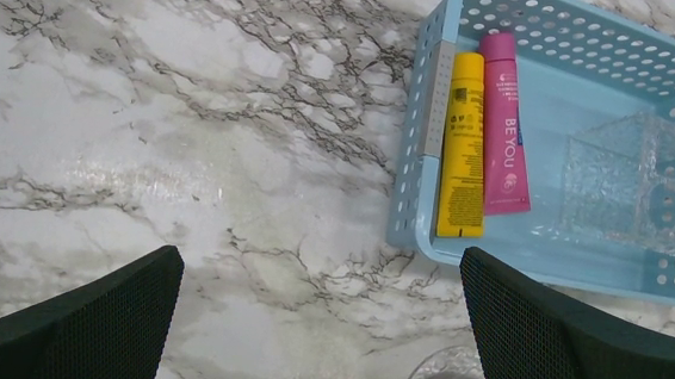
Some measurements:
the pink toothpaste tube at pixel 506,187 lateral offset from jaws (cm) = 14.7 right
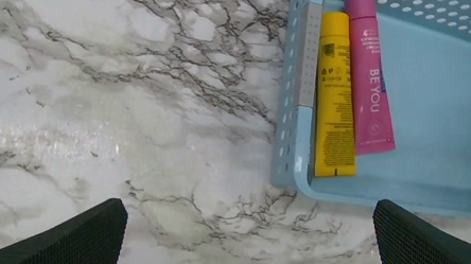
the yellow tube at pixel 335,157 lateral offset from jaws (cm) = 7.0 right
